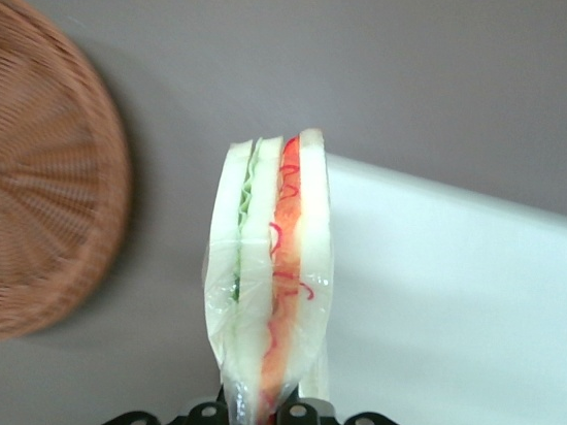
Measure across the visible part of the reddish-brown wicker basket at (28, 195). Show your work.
True size ≈ 24.1 cm
Edges: (47, 21), (47, 325)
Size in pixels = 325 − 21 = 304 px
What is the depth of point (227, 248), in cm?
15.7
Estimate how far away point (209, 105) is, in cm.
36.1
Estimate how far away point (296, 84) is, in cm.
35.7
